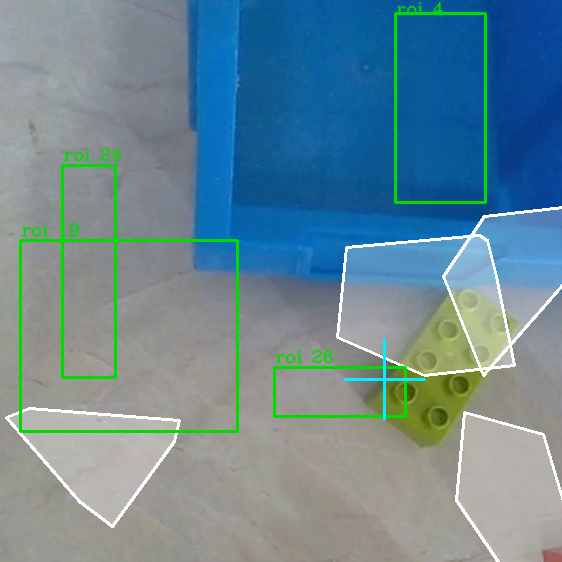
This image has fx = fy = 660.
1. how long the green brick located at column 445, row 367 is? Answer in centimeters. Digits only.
6.6
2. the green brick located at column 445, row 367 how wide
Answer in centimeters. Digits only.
3.2
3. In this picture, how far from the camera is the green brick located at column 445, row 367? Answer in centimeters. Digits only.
26.5
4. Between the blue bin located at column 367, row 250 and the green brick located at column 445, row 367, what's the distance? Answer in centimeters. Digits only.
6.3
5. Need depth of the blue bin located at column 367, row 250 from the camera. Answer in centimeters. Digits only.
23.3
